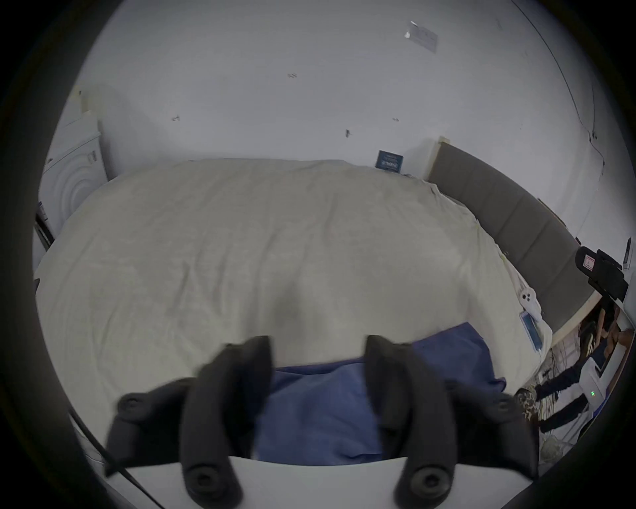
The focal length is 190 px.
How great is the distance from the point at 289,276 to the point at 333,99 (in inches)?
37.56

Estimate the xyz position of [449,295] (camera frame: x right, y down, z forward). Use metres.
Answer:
(0.316, 0.097, 0.375)

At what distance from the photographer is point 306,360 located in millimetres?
248

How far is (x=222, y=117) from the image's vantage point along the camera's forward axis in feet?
2.39

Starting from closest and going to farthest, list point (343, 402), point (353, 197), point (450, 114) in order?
point (343, 402) → point (353, 197) → point (450, 114)

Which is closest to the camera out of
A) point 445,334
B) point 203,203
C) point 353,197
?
point 445,334

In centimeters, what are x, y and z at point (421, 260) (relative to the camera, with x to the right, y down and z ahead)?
(26.9, 1.3, 44.6)

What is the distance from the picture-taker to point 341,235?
46.1 cm

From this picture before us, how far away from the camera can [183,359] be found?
20.1cm

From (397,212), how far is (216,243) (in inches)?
22.22

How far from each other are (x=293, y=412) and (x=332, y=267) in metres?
0.27

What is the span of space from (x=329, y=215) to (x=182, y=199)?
472mm

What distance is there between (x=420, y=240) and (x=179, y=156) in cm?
128.0

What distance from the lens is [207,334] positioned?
0.24m

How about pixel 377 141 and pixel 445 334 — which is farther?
pixel 377 141

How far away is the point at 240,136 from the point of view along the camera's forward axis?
825 millimetres

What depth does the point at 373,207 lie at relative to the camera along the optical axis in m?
0.60

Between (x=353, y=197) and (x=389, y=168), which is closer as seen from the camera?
(x=353, y=197)

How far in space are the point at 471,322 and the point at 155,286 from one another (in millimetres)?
680

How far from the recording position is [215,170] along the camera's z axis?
690mm

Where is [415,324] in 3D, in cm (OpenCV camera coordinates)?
(18.6, 13.3, 31.5)

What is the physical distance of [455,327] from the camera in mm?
308
